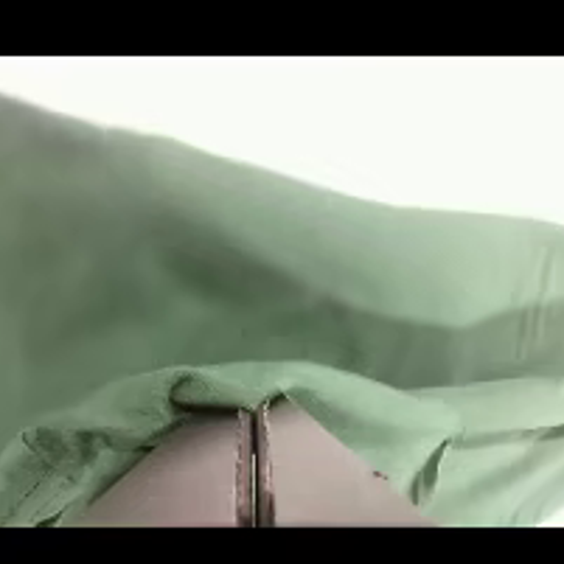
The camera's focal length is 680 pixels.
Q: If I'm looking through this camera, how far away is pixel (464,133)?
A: 327 millimeters
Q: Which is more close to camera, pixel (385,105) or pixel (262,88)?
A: pixel (262,88)
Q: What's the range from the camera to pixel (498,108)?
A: 341 millimeters
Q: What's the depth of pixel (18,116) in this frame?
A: 198 millimeters
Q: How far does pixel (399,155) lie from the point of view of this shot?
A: 301 millimeters
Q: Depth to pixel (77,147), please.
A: 210 millimeters
